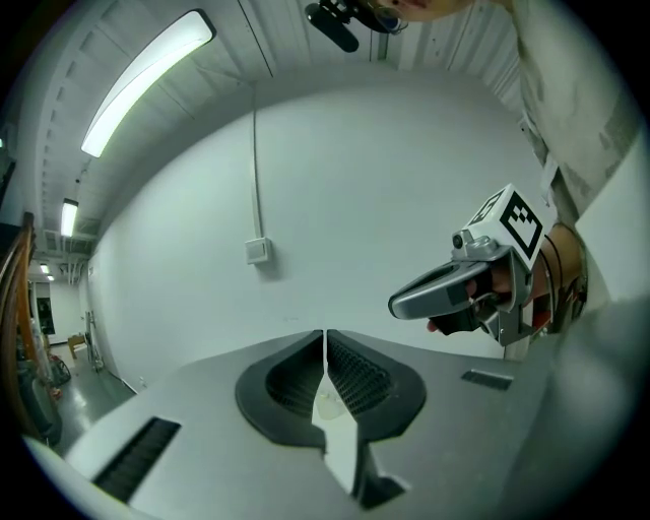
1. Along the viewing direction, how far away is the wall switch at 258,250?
52.5 centimeters
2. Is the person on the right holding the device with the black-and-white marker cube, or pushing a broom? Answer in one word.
Holding
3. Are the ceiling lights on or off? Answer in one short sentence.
The ceiling lights are on.
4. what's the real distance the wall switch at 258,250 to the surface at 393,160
63.4 centimeters
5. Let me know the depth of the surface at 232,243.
58.9 centimeters
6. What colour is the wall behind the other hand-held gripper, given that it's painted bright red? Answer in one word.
White
